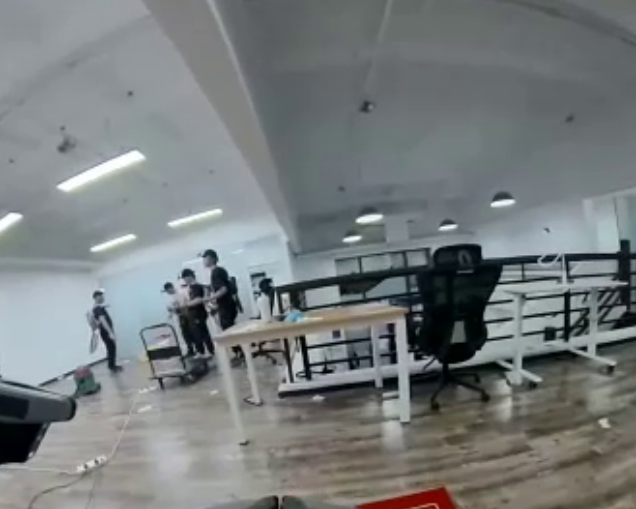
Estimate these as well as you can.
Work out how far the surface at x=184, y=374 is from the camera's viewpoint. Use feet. 9.8 ft
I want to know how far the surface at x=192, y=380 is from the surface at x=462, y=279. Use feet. 10.8 ft
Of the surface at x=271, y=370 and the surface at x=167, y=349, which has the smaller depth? the surface at x=167, y=349
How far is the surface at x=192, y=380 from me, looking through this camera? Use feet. 10.8 ft
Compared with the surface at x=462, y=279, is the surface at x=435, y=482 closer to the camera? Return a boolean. true
